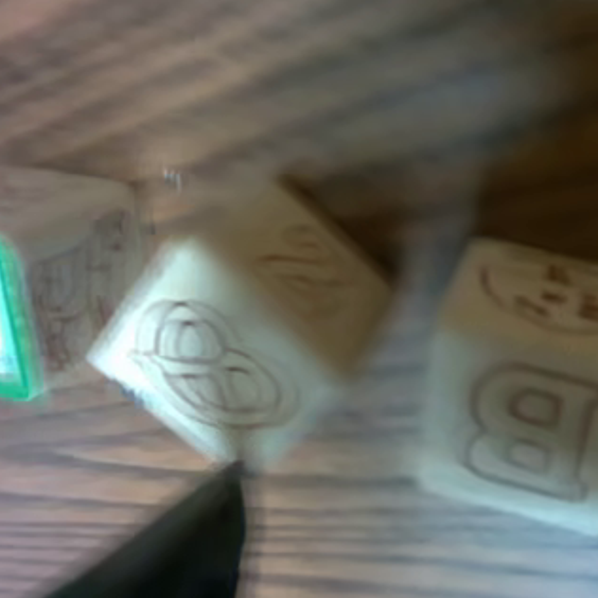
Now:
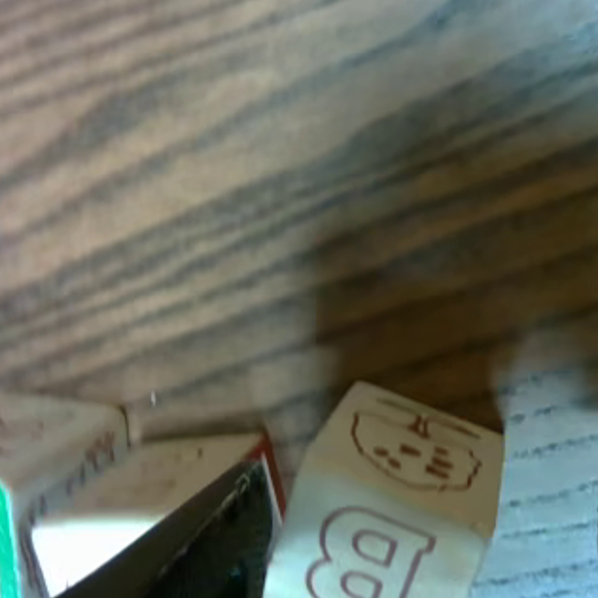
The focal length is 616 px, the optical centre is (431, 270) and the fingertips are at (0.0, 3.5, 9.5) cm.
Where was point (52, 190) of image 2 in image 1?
out of view
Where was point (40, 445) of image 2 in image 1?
[45, 208]
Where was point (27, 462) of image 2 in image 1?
[32, 222]
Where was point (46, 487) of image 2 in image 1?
[56, 253]
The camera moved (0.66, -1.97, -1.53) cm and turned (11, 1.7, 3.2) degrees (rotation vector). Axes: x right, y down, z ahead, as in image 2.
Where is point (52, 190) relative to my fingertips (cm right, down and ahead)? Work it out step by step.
Match in image 1: out of view, so can't triangulate
Depth by eye ≈ 12.2 cm
Right of the camera = (x - centre x) * depth / focal length = (52 - 431) * 12.2 / 616 = -7.5 cm
Down from the camera = (y - centre y) * depth / focal length = (190 - 270) * 12.2 / 616 = -1.6 cm
Offset = (right, down, depth) - fingertips = (-7.5, -1.6, 12.2) - (0.0, 3.5, 9.5) = (-7.5, -5.1, 2.7) cm
Would closing now pinch that exact spot? no
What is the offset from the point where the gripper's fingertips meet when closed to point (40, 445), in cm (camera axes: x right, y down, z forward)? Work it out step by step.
Match in image 1: (45, 208)
Lens distortion: small
With the camera's turn undone = (45, 208) rotated by (-11, -1.7, -3.2) degrees = (18, 349)
Shift in y = 349 - 445 = -96 px
Pixels from centre = 349 - 270 = 79 px
Depth = (focal length * move down - pixels from centre * move ahead) / shift = (616 * (-1.97) - 79 * (-1.53)) / (-96) = (-1213.52 - (-120.87)) / (-96) = -1092.65 / (-96) = 11.4 cm
Right of the camera = (x - centre x) * depth / focal length = (40 - 431) * 11.4 / 616 = -7.2 cm
Down from the camera = (y - centre y) * depth / focal length = (445 - 270) * 11.4 / 616 = 3.2 cm
Offset = (right, down, depth) - fingertips = (-7.2, 3.2, 11.4) - (0.0, 3.5, 9.5) = (-7.2, -0.3, 1.9) cm
Would closing now pinch that exact spot? no
